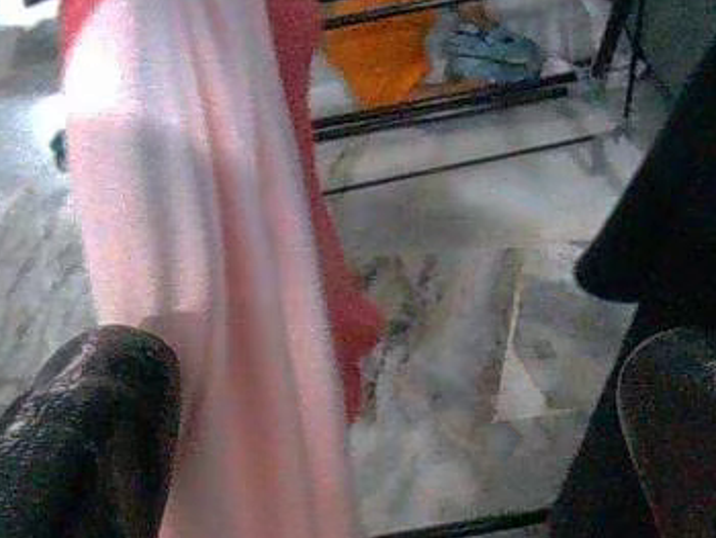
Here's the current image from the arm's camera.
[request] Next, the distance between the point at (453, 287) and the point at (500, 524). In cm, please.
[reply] 32.1
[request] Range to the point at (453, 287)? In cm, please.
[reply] 101.4
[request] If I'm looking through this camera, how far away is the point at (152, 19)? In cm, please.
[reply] 10.5
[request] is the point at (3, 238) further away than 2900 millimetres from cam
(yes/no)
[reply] No.
